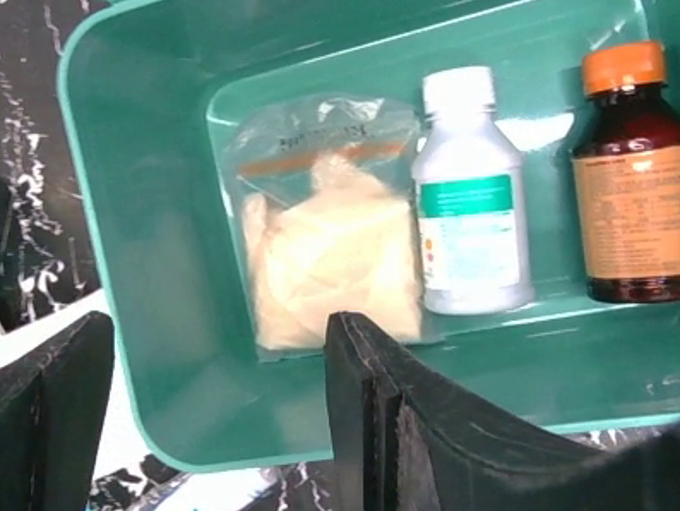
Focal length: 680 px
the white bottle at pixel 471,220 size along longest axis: 97 millimetres
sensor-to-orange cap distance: 252 millimetres
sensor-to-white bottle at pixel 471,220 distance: 265 millimetres
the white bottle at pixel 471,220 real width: 40 millimetres
